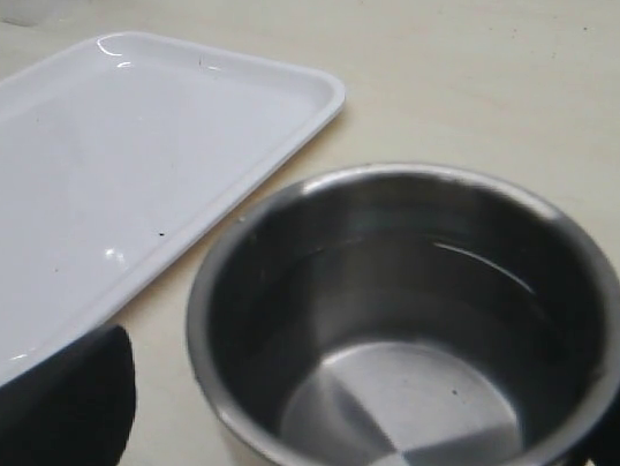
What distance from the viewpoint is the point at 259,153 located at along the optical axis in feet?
0.913

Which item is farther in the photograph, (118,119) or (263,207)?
(118,119)

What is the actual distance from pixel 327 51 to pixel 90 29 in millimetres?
189

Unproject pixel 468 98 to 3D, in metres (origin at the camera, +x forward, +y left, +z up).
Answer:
(0.302, -0.085, 0.072)

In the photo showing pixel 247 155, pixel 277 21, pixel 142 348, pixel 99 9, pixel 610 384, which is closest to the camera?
pixel 610 384

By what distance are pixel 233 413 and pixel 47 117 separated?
29.3 centimetres

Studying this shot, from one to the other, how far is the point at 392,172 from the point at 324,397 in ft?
0.185

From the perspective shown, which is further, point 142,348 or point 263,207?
point 142,348

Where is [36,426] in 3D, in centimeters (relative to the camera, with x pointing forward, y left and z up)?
(8.9, 4.2, -2.9)

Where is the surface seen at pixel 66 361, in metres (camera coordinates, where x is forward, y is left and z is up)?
(0.101, 0.042, -0.022)

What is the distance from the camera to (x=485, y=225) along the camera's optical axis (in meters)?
0.111

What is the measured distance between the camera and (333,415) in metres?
0.132

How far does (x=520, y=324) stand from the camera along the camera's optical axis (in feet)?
0.382

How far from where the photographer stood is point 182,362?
191 mm

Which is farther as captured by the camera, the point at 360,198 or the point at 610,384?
the point at 360,198

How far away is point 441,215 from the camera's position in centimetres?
11.6

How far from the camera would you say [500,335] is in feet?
0.406

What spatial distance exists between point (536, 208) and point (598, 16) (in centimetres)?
33.1

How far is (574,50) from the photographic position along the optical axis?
0.332 meters

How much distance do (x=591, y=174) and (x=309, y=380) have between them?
0.173m

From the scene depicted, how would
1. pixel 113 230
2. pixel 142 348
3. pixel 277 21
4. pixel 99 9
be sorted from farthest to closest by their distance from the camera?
pixel 99 9 > pixel 277 21 > pixel 113 230 > pixel 142 348

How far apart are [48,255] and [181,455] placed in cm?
11.3

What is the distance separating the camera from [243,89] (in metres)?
0.328
